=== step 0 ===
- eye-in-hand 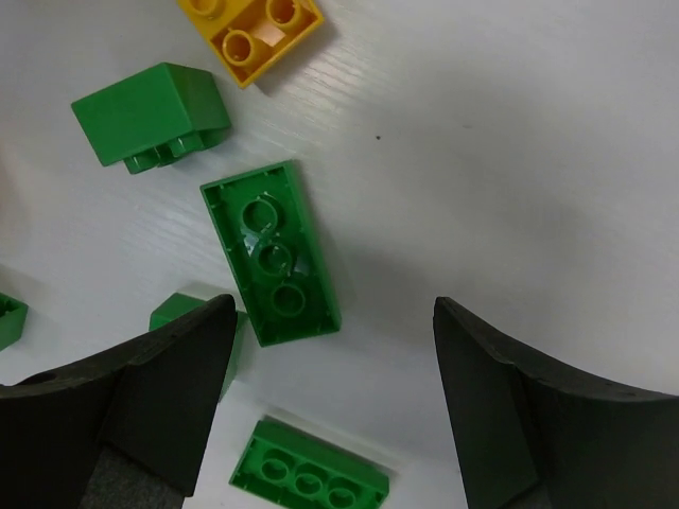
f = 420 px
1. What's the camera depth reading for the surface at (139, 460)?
approx. 3.3 inches
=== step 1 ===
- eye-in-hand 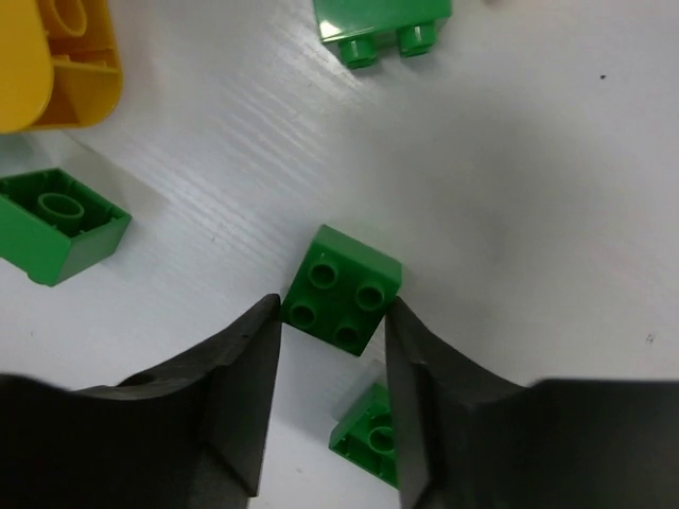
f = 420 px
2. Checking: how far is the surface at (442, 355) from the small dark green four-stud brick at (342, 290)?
approx. 1.8 inches
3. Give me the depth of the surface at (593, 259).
approx. 5.5 inches
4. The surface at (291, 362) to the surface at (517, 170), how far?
approx. 4.3 inches
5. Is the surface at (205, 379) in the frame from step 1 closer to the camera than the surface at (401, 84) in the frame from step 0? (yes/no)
yes
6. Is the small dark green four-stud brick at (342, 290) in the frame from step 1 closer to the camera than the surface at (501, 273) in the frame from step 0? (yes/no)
yes
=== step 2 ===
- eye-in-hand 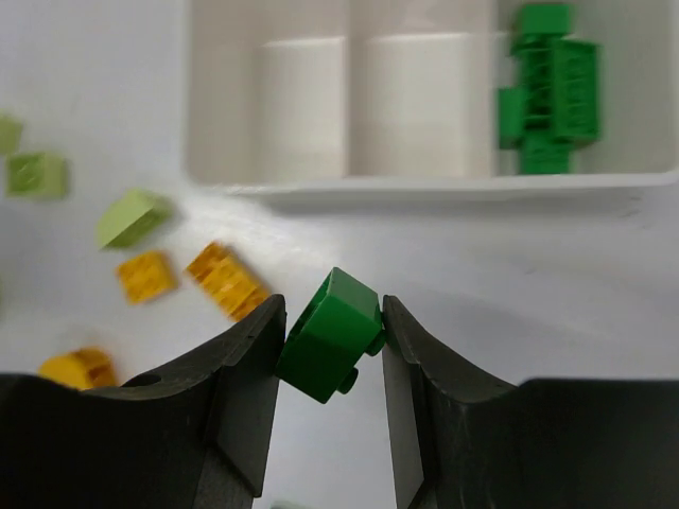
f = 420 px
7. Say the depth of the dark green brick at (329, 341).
approx. 4.7 inches
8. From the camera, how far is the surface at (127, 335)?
approx. 12.6 inches
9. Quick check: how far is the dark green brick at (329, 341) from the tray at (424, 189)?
approx. 4.7 inches
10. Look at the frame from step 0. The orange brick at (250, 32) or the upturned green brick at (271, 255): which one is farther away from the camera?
the upturned green brick
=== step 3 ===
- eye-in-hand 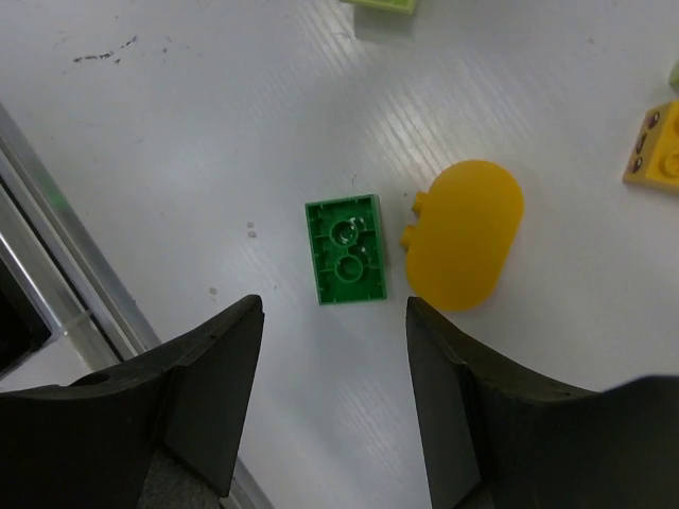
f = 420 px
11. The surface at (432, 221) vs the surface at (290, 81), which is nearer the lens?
the surface at (432, 221)
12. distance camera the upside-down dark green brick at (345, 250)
approx. 7.4 inches
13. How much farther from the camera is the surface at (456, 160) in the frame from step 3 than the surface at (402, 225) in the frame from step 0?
1.8 inches
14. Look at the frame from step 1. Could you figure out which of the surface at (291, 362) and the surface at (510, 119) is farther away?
the surface at (291, 362)
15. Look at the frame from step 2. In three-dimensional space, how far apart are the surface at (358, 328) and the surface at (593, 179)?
approx. 6.3 inches
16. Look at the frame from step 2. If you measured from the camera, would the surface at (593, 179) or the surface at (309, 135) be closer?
the surface at (593, 179)
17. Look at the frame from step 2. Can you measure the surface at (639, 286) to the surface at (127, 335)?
approx. 15.0 inches
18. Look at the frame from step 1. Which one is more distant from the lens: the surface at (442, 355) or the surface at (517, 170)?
the surface at (517, 170)
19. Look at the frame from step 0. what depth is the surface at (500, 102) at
approx. 5.3 inches
